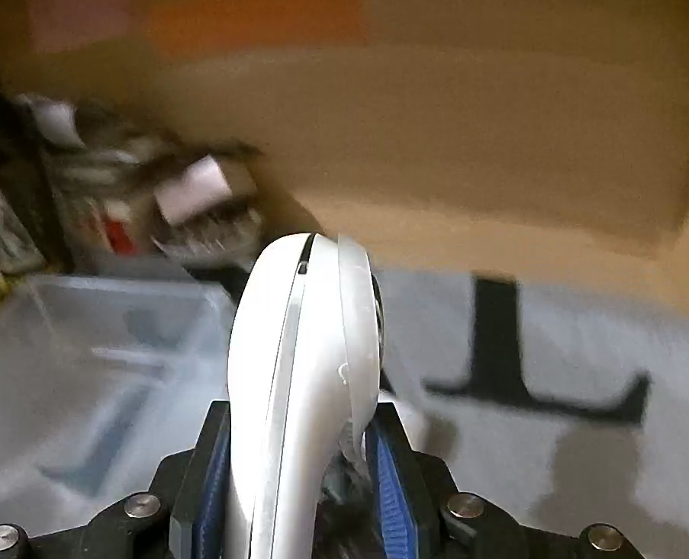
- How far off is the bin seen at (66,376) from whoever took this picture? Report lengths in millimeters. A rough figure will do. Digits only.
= 316
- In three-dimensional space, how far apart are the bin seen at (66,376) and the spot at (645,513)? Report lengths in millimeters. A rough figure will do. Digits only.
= 416
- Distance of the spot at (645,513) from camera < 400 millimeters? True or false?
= true
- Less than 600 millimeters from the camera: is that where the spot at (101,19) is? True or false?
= true
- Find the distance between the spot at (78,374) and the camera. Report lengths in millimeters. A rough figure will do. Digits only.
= 318
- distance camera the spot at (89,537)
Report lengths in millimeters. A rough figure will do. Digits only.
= 63
